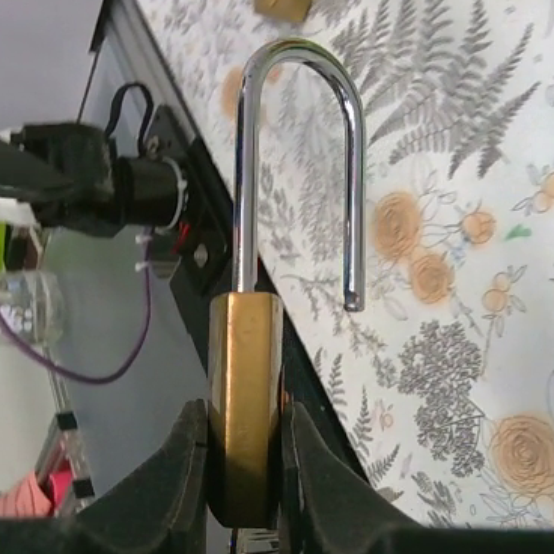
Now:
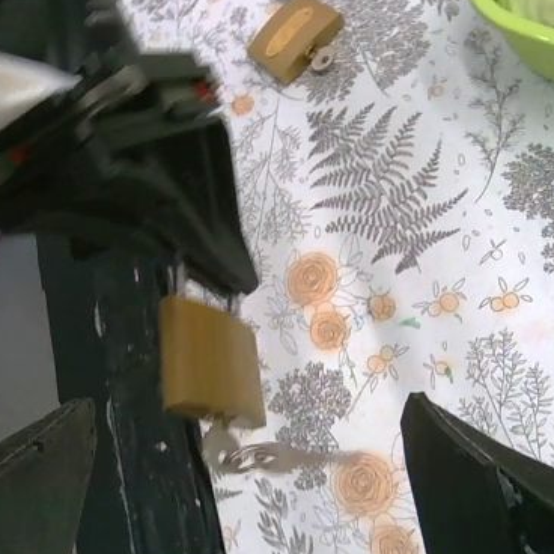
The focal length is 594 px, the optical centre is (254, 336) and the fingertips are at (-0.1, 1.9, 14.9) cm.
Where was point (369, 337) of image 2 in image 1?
[476, 270]
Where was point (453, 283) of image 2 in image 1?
out of view
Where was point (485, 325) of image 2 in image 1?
out of view
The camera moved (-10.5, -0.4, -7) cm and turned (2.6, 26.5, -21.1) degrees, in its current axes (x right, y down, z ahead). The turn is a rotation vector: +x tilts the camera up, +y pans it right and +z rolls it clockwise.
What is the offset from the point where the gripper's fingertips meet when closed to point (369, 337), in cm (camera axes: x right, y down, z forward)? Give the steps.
Same point in image 1: (476, 270)
Lens distortion: small
Without the rotation = (476, 270) rotated by (-2.6, -26.5, 21.1) degrees = (201, 330)
Shift in x = 201 - 369 = -168 px
Pixels from centre = 201 - 254 = -53 px
Depth = (focal length · move right - pixels from centre · move ahead) / shift = (594 · (-10.5) - (-53) · (-7)) / (-168) = (-6237 - 371) / (-168) = -6608 / (-168) = 39.3 cm
Right of the camera = (x - centre x) · depth / focal length = (369 - 254) · 39.3 / 594 = 7.6 cm
Down from the camera = (y - centre y) · depth / focal length = (337 - 336) · 39.3 / 594 = 0.1 cm
From the fingertips = (right, down, depth) - fingertips = (7.6, 0.1, 39.3) - (-0.1, 1.9, 14.9) = (7.7, -1.8, 24.4) cm
Would the fingertips close on that exact spot? no
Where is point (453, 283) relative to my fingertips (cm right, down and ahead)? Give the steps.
Same point in image 1: out of view, so can't triangulate
Estimated depth ≈ 37.8 cm
Right of the camera = (x - centre x) · depth / focal length = (453 - 254) · 37.8 / 594 = 12.7 cm
Down from the camera = (y - centre y) · depth / focal length = (283 - 336) · 37.8 / 594 = -3.4 cm
From the fingertips = (right, down, depth) - fingertips = (12.7, -3.4, 37.8) - (-0.1, 1.9, 14.9) = (12.8, -5.3, 22.9) cm
Would the fingertips close on that exact spot? no
